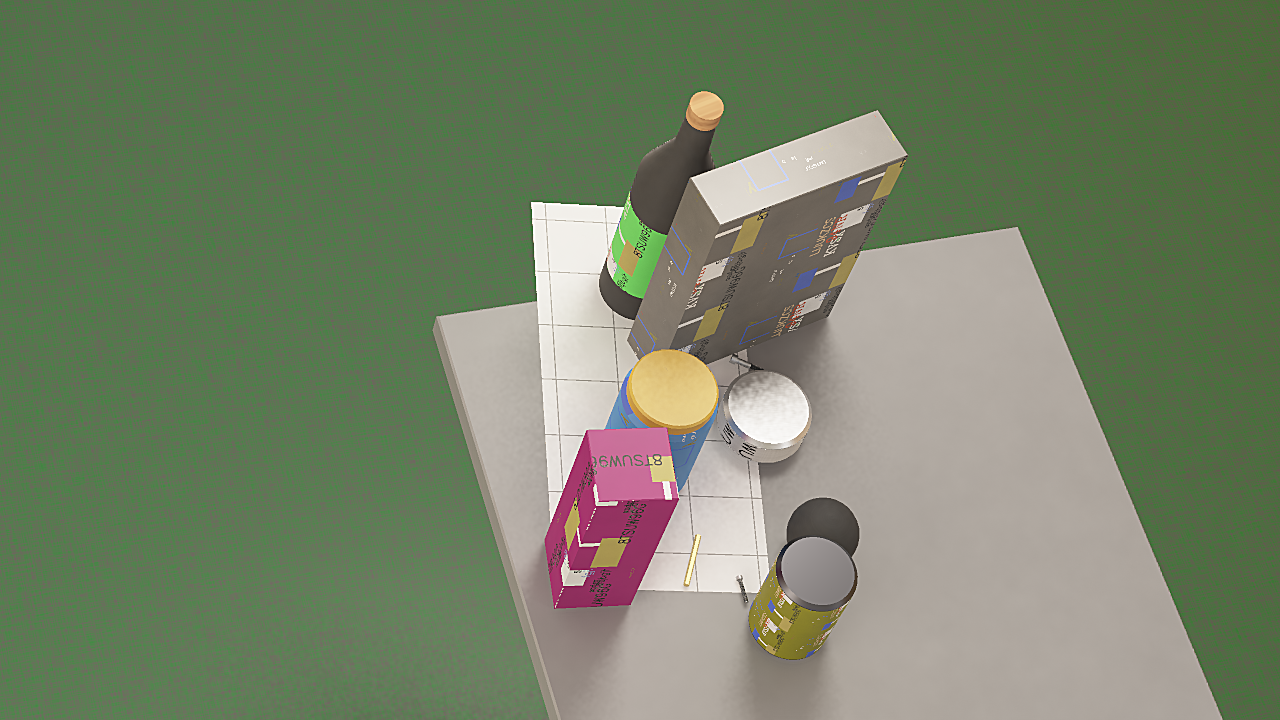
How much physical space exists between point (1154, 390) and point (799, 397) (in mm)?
1174

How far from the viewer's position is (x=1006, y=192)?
381.4 cm

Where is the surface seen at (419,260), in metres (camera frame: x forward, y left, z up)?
(3.569, 0.278, 0.125)

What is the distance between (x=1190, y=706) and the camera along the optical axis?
2604 millimetres

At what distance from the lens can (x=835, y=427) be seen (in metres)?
2.68

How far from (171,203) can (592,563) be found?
1272 mm

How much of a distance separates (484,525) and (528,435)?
2.638 feet

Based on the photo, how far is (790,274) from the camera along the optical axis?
260.2 cm

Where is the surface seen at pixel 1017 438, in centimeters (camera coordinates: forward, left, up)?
(271.5, -36.2, -7.5)

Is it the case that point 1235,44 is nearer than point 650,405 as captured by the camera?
No

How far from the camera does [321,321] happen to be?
11.467 ft

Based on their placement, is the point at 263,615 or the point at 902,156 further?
the point at 263,615

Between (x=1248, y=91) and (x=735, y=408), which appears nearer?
(x=735, y=408)

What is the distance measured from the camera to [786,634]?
2.50 m

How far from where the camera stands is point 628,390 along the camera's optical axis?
2.49 meters

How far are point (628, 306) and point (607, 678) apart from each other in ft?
1.24

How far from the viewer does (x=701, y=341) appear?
2.63 metres
